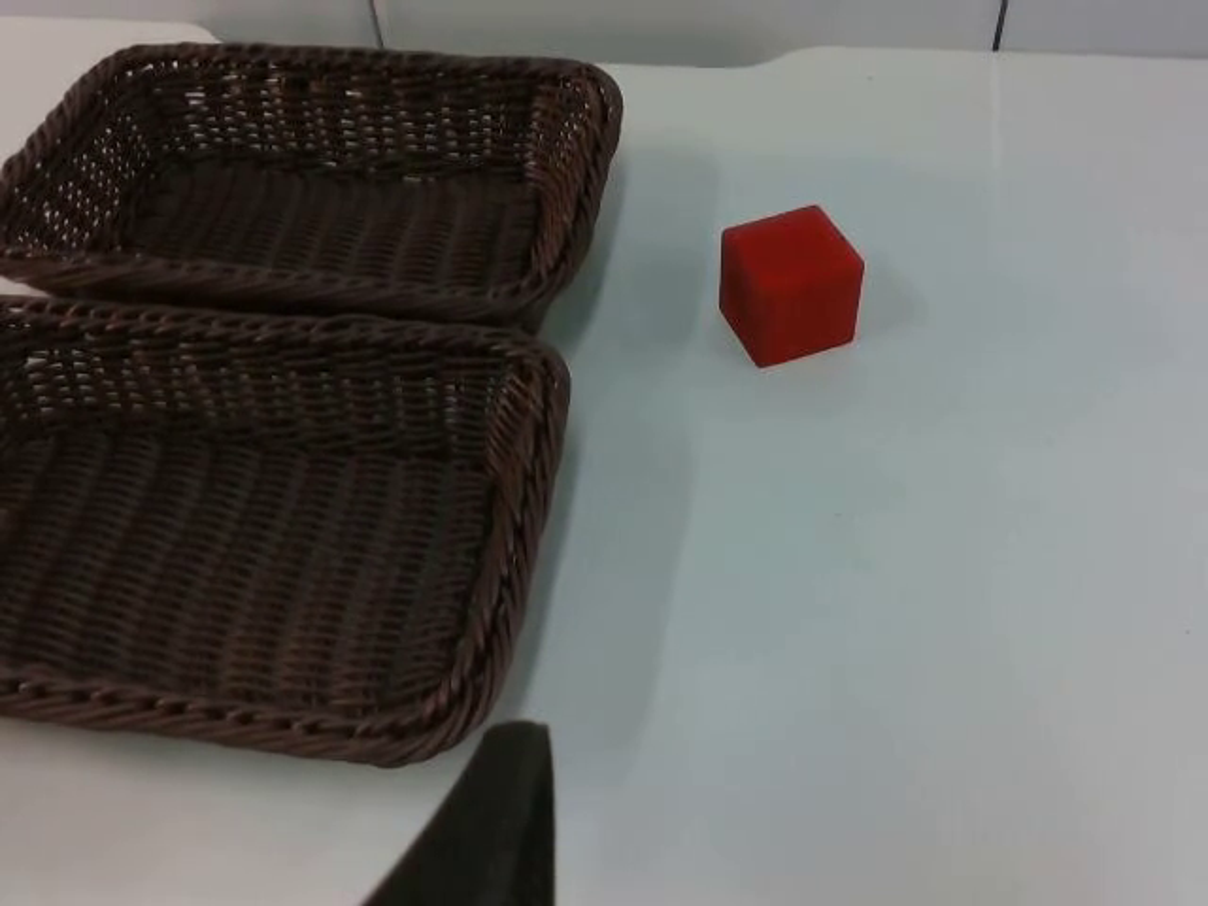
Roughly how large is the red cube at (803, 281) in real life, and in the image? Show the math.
Actual size ~ 7.1 cm
Edge pixels: (721, 304), (863, 266)
Size in pixels = sqrt((863 - 721)**2 + (304 - 266)**2) = 147 px
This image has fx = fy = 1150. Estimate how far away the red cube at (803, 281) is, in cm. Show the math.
Distance = focal length * actual size / size in pixels = 1150 * 7.1 / 147 = 55.5 cm
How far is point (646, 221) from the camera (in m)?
0.619
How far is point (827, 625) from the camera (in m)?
0.446
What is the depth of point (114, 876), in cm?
39.9
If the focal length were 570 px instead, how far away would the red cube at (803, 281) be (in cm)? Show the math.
Distance = focal length * actual size / size in pixels = 570 * 7.1 / 147 = 27.5 cm
